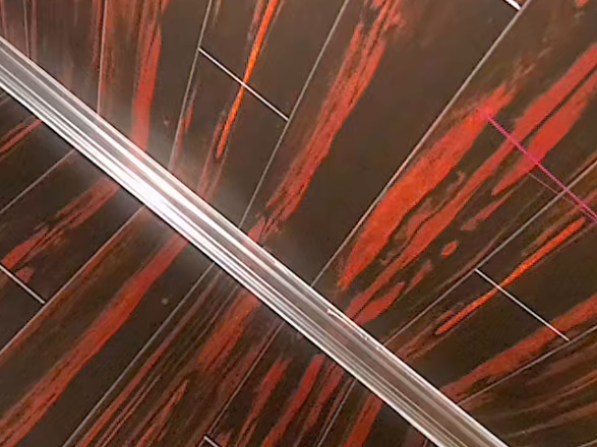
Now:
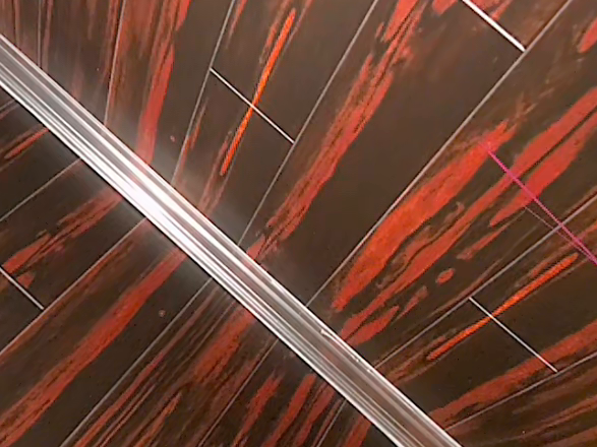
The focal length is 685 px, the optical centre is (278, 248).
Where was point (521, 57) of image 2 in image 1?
[516, 15]
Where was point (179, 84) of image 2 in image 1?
[169, 66]
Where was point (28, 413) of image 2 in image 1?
[34, 409]
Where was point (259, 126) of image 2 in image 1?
[252, 105]
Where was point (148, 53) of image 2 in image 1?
[136, 36]
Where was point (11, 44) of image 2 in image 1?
out of view
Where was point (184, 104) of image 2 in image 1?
[175, 86]
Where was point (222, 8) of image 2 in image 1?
out of view
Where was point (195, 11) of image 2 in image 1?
out of view
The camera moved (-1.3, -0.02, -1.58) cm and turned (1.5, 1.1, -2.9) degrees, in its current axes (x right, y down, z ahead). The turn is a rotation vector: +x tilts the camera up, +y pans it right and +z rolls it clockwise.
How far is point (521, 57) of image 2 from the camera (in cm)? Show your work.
In image 1: (516, 15)
Lens distortion: small, but non-square pixels can throw off triangulation
Depth by eye ≈ 50.1 cm
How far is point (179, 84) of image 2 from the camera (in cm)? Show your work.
In image 1: (169, 66)
Lens distortion: small, but non-square pixels can throw off triangulation
Depth by eye ≈ 73.6 cm
